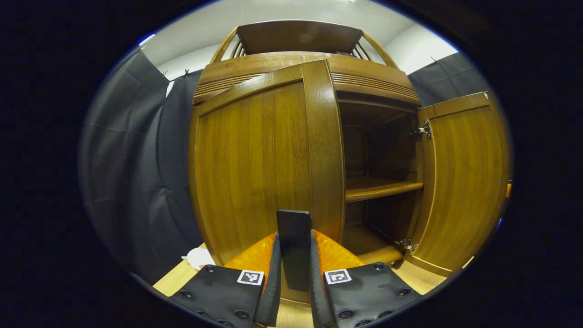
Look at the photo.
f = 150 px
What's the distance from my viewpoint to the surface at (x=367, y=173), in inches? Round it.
24in
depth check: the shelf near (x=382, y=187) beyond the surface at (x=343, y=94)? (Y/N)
Y
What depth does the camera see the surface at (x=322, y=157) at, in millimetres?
145mm
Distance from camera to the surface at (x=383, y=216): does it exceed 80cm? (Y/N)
N
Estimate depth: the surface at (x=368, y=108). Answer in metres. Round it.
0.29m
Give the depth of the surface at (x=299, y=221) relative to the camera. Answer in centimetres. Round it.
11cm
